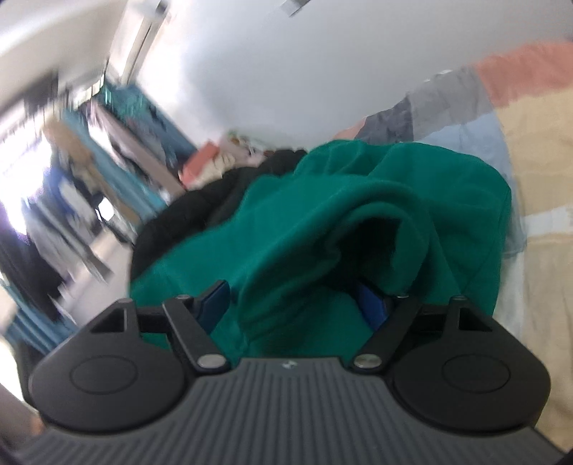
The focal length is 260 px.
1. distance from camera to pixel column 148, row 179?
It's about 161.8 cm away.
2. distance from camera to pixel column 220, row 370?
It's about 5.6 cm away.
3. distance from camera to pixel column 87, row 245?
It's about 136.1 cm away.
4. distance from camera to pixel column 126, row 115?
It's about 142.7 cm away.
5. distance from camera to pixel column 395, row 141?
It's about 44.7 cm away.
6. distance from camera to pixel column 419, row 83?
It's about 118.6 cm away.
